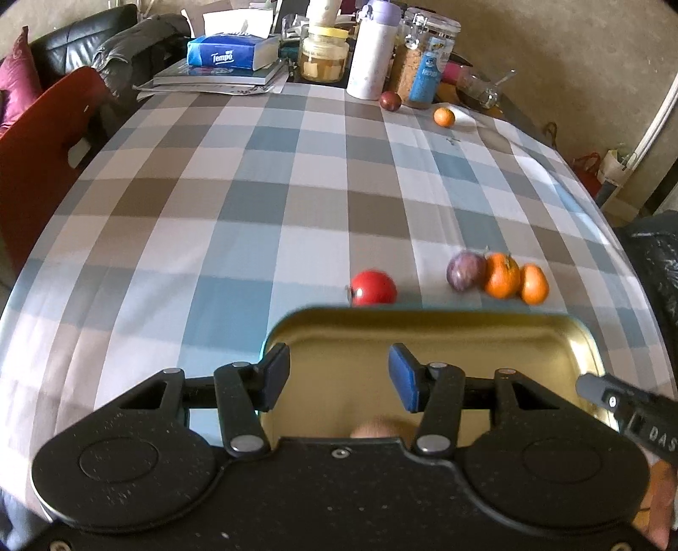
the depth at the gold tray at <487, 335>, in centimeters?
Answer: Approximately 24.9 centimeters
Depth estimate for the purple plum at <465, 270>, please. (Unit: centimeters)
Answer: Approximately 26.1 centimeters
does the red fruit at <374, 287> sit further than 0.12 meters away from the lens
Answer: Yes
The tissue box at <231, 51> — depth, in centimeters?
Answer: Approximately 44.3 centimeters
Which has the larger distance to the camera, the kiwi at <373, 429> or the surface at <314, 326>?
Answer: The surface at <314, 326>
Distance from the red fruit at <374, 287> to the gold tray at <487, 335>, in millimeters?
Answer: Approximately 112 millimeters
